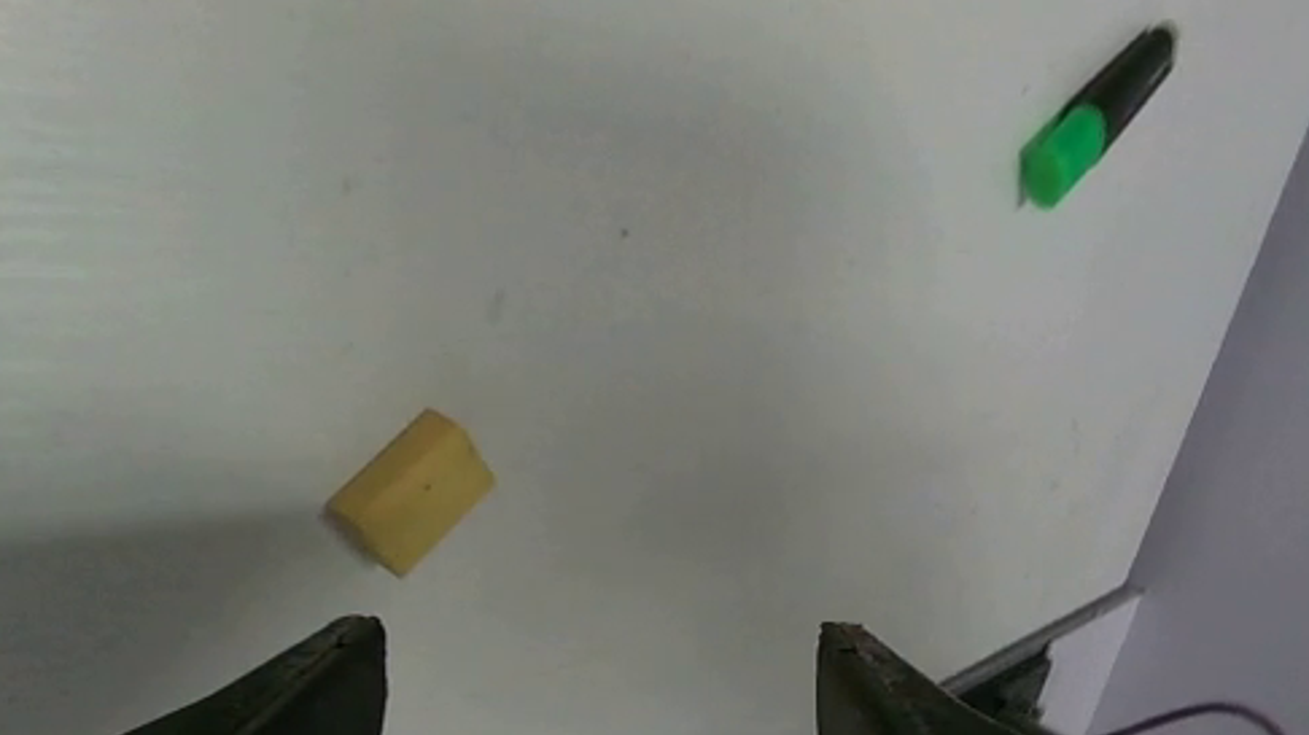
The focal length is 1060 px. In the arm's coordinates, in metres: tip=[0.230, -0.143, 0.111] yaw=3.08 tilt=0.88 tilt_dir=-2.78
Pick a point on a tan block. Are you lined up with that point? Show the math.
Tan block: pixel (429, 475)
Going straight down, the gripper lands at: (232, 425)
Error right in the image ≈ 0.035 m
Error up in the image ≈ -0.022 m
Image right, in the arm's axes = (cos(yaw), sin(yaw)) = (cos(3.08), sin(3.08)) = (-0.998, 0.062)
Image up, in the arm's axes = (-sin(yaw), cos(yaw)) = (-0.062, -0.998)
Move = error right × image right + error up × image up = 0.035 × (-0.998, 0.062) + (-0.022) × (-0.062, -0.998) = (-0.034, 0.024) m
Target = tip + move = (0.230, -0.143) + (-0.034, 0.024) = (0.196, -0.119) m
Distance to move = √((-0.034)² + 0.024²) = 0.042 m
Lined up (within 0.02 m)? 0.042 ≥ 0.02, so no
